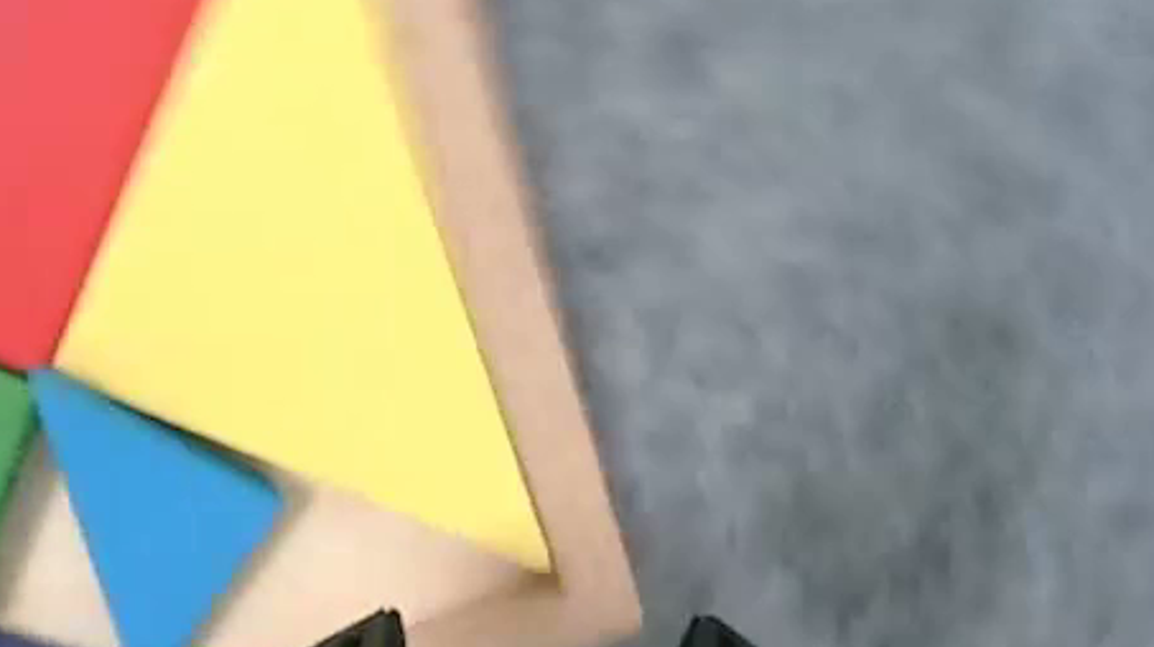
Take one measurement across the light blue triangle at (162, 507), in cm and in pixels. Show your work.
Physical size ≈ 2.5 cm
Opposite edges: (86, 534), (259, 475)
Apparent size = sqrt((259 - 86)^2 + (534 - 475)^2) = 183 px
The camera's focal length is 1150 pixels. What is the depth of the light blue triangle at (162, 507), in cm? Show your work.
Depth = focal length * physical size / apparent size = 1150 * 2.5 / 183 = 15.7 cm
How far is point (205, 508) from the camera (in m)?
0.16
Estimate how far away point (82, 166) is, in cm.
14.2
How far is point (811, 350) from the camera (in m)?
0.17
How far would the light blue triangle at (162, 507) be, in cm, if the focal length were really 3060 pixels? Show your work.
Depth = focal length * physical size / apparent size = 3060 * 2.5 / 183 = 41.8 cm
